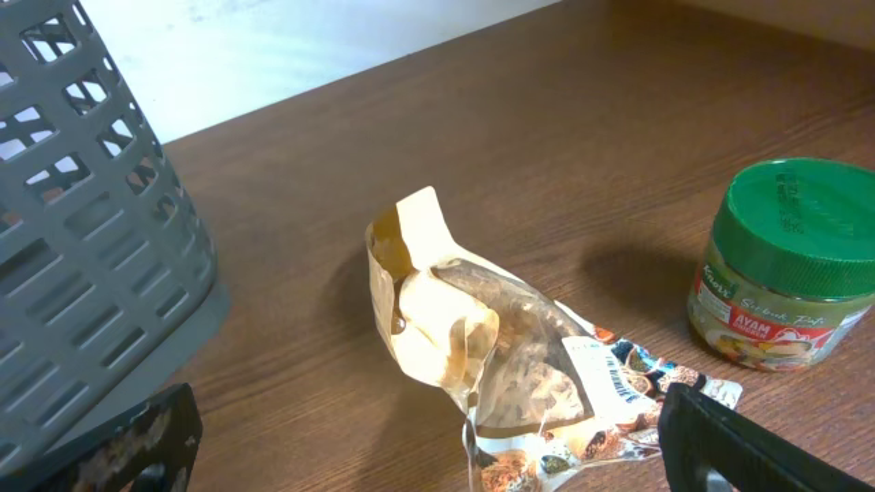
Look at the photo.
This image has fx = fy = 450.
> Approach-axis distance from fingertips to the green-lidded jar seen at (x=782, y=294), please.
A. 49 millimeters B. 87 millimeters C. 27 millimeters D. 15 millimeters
B
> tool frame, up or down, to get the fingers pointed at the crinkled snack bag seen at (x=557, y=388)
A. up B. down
B
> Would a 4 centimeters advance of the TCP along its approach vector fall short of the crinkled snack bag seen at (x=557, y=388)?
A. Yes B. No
A
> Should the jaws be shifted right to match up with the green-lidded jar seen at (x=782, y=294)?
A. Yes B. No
A
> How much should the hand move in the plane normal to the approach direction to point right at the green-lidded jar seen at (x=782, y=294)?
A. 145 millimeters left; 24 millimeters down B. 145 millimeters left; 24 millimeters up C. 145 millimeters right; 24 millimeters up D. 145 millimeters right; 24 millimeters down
D
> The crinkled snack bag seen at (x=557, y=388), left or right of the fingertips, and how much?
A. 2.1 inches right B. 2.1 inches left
A
